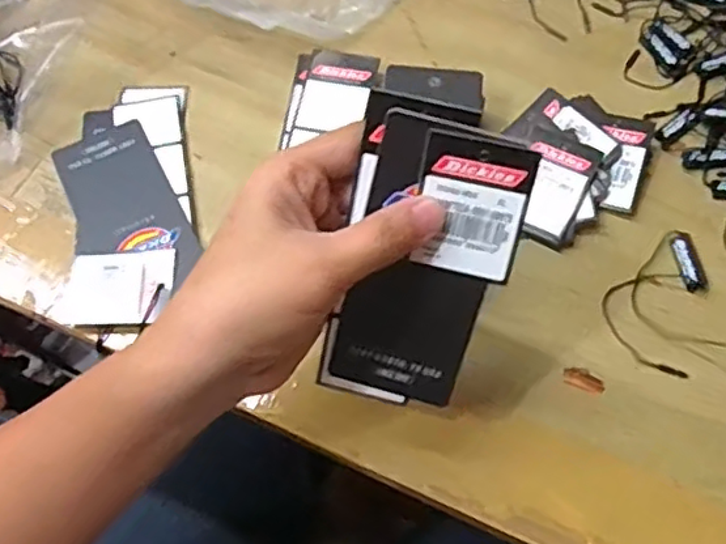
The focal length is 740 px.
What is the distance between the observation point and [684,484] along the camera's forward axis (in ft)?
1.05

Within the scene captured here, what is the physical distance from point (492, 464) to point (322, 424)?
0.250ft

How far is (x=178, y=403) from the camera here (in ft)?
0.81

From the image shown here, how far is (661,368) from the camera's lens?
34.0cm

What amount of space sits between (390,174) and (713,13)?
0.913ft

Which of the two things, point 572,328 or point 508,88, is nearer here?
point 572,328

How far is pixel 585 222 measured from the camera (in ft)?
1.21

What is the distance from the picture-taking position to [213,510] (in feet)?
1.73

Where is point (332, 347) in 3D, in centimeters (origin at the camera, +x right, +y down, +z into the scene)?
(-1.2, 2.9, 28.9)

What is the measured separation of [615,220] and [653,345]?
0.07m

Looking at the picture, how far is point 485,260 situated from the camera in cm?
26.1

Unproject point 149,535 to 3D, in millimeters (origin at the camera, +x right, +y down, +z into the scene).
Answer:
(-146, 180, 502)

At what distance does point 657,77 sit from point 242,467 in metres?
0.38

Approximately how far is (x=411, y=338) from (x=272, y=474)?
301 mm

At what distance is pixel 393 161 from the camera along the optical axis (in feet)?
0.83

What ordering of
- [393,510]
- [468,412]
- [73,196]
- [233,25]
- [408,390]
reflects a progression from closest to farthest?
[408,390], [468,412], [73,196], [233,25], [393,510]

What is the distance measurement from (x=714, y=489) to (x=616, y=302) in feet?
0.30

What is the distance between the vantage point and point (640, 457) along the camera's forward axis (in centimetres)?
32.5

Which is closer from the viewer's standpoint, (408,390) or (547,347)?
(408,390)

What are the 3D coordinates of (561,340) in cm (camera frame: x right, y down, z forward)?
(9.3, 3.2, 34.6)

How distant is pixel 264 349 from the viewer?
24.0cm

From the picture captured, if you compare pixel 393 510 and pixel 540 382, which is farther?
pixel 393 510

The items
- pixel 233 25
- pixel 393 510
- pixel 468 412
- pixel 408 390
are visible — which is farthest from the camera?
pixel 393 510
